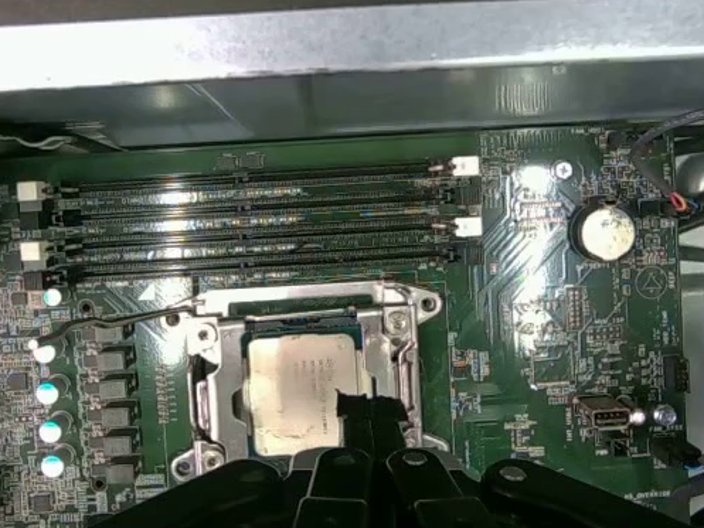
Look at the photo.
Prompt: If the wrist camera were aimed at the metal-framed socket, which way should it pan to aim at the coin battery at x=602, y=231, right or left?
Response: right

Prompt: Which way would a fan aimed from the cpu at the coin battery at x=602, y=231 push the air, left or right as seen by the camera?
Response: right

Prompt: Is less or more of the metal-framed socket found on the photo's left half than on its right half?
Response: more

